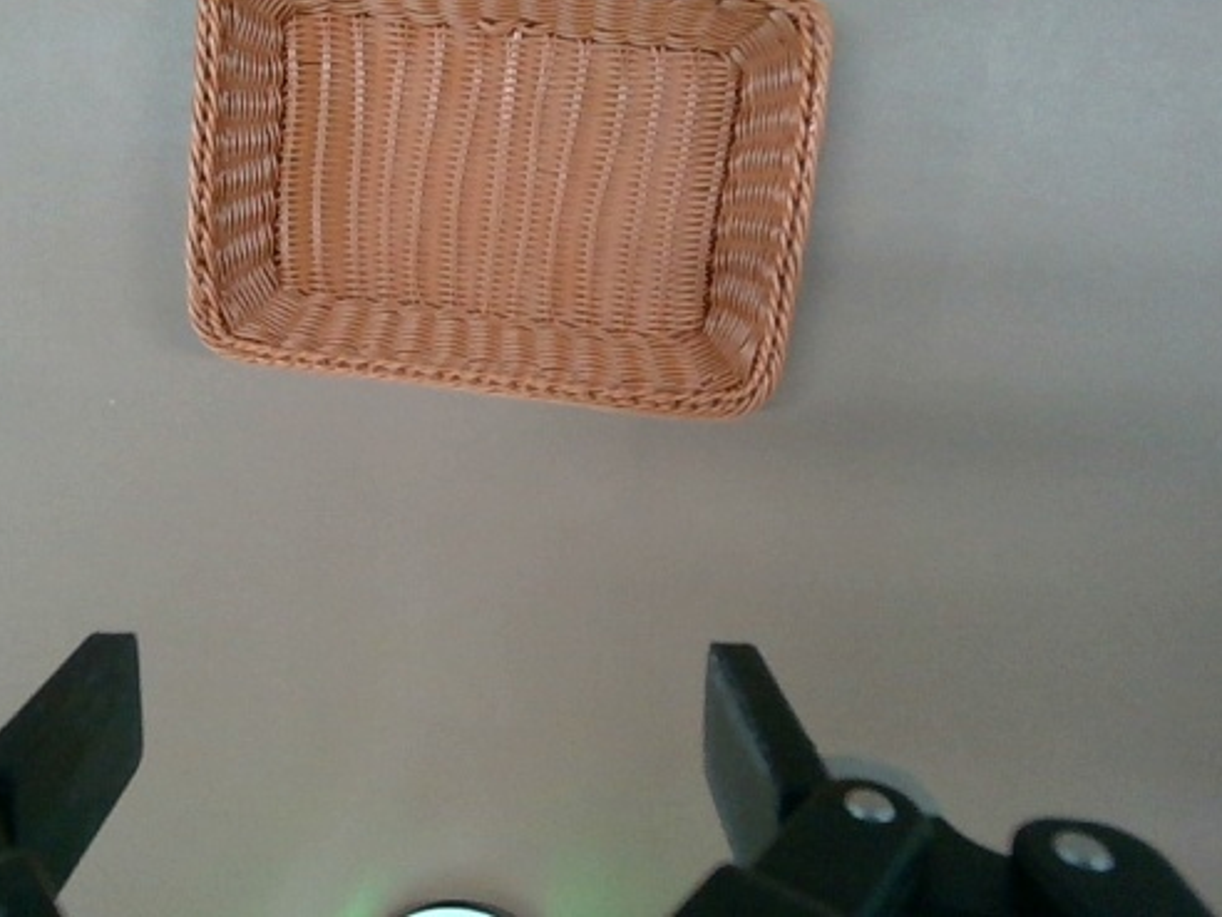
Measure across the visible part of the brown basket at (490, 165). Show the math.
Physical size ~ 34.2 cm
Opposite edges: (195, 134), (807, 205)
Size in the image = sqrt((807 - 195)**2 + (205 - 134)**2) = 616 px
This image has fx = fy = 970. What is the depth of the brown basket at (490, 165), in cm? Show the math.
Depth = focal length * physical size / size in the image = 970 * 34.2 / 616 = 53.9 cm
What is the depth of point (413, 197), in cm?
59.5
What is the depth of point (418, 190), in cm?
59.4
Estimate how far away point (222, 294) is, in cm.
56.5
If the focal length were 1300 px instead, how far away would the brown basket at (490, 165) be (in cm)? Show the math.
Depth = focal length * physical size / size in the image = 1300 * 34.2 / 616 = 72.2 cm
